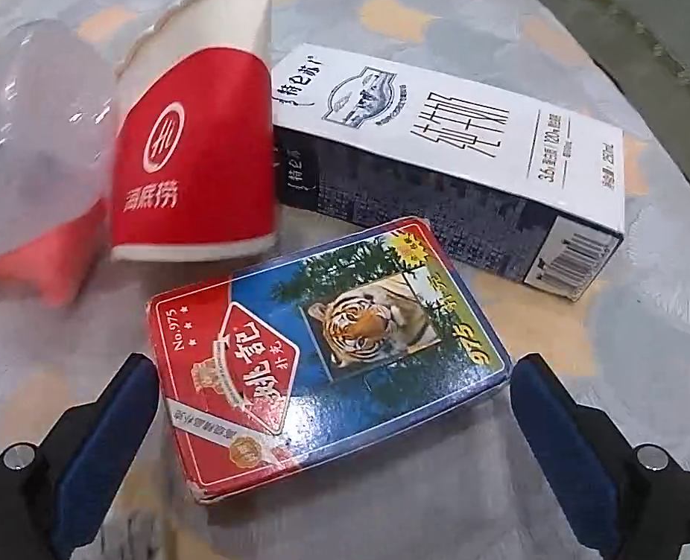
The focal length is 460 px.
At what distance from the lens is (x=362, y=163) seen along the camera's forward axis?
13.8 cm

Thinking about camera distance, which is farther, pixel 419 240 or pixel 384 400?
pixel 419 240

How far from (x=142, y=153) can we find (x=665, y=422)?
18.0 centimetres

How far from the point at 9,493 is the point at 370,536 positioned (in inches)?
3.47

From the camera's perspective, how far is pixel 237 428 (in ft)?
0.347

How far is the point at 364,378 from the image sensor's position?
0.113 m

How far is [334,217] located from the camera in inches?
6.49

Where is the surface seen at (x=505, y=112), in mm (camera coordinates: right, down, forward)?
(55, -56, 142)

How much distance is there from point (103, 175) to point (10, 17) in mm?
405

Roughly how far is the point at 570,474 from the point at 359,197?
4.19 inches

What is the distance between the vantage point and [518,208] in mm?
125

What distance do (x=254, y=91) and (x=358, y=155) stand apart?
0.040m

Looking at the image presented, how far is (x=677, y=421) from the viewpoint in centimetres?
11.8

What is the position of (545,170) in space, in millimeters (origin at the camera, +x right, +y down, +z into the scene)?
(61, -32, 127)

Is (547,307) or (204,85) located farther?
(547,307)

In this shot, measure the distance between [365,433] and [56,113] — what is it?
111 mm

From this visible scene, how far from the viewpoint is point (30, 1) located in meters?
0.327

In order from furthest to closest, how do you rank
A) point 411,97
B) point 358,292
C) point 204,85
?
point 411,97 > point 358,292 > point 204,85

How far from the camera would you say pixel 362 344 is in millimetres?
118

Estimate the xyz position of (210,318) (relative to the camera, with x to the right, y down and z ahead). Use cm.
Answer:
(-3.6, 1.1, 12.1)

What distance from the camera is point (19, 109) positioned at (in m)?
0.086

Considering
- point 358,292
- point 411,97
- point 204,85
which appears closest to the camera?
point 204,85
